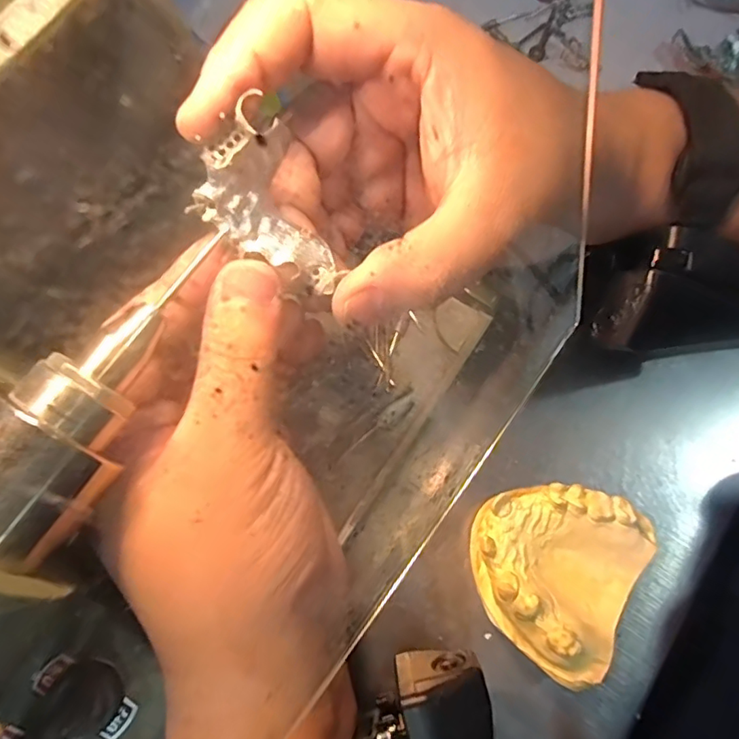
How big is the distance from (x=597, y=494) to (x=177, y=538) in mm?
159

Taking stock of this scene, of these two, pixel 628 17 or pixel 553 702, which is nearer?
pixel 553 702

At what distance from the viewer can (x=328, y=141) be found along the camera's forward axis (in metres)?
0.17

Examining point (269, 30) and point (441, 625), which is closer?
point (269, 30)

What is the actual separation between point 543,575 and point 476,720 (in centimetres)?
6.4

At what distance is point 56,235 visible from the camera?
0.579 feet

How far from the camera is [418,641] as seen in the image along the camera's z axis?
222mm

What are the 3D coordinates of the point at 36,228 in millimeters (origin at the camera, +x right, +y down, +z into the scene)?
(-108, -46, 173)

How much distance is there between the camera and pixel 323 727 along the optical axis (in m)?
0.16

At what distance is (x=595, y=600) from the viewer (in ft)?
0.70

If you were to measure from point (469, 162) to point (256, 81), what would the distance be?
6.2 cm

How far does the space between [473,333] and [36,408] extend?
17.2cm

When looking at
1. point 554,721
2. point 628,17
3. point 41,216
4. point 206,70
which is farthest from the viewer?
point 628,17

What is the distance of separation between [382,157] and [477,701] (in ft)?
0.60

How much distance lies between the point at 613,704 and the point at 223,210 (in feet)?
0.78

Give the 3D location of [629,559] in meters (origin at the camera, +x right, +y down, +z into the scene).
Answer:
(0.104, 0.076, 0.213)

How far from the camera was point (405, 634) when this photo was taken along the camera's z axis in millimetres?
223

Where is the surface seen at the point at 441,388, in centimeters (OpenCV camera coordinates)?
(3.2, 0.8, 23.7)

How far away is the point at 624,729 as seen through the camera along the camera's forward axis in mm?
213

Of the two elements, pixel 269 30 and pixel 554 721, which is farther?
pixel 554 721

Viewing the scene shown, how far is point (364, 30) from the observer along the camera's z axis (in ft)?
0.47

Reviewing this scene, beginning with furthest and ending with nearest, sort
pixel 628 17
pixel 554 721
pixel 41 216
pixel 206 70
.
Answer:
pixel 628 17, pixel 554 721, pixel 41 216, pixel 206 70

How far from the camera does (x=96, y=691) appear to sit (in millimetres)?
157
